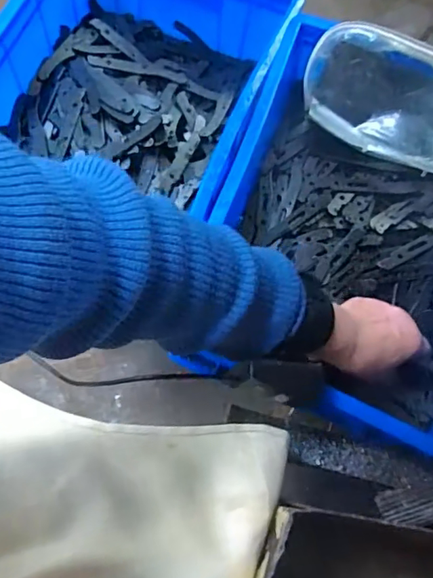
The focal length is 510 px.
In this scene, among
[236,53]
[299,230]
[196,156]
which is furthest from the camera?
[236,53]

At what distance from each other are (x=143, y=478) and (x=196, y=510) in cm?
4.4

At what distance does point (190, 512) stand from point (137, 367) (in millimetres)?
879

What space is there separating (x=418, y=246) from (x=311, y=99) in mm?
206

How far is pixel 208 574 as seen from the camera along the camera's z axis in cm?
32.1

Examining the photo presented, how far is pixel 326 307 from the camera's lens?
0.37m

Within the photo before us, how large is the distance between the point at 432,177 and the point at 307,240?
0.17m

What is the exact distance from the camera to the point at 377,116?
566 mm

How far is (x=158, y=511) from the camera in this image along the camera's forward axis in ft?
1.14

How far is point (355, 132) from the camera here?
1.902 ft

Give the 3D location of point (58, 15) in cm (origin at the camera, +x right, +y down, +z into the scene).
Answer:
(-19.6, -33.9, 63.1)

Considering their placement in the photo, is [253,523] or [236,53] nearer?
[253,523]

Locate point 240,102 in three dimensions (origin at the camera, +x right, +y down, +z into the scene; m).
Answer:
(0.026, -0.200, 0.546)

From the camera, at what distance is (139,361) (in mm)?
1221

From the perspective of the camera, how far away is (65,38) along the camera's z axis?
642 millimetres

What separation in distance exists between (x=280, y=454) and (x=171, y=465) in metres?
0.09

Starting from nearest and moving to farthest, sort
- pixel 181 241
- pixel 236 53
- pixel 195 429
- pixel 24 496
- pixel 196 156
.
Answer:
1. pixel 181 241
2. pixel 24 496
3. pixel 195 429
4. pixel 196 156
5. pixel 236 53

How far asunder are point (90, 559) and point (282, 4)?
623 mm

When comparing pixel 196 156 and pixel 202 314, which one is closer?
pixel 202 314

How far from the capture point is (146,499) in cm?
35.4

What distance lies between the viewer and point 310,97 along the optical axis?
1.880ft

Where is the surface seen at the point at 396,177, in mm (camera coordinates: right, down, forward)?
(211, -130, 594)

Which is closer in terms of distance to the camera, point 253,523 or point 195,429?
point 253,523
